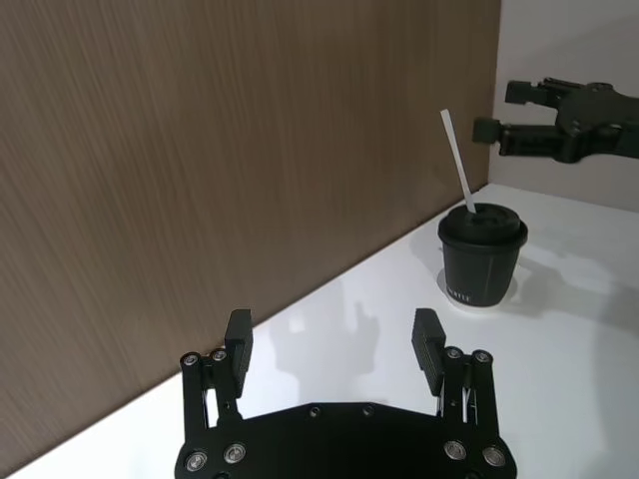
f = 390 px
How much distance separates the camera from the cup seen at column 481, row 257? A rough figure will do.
15in
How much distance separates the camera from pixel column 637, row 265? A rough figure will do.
19in
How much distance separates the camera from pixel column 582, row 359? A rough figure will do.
14in
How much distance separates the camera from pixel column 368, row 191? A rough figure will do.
21in
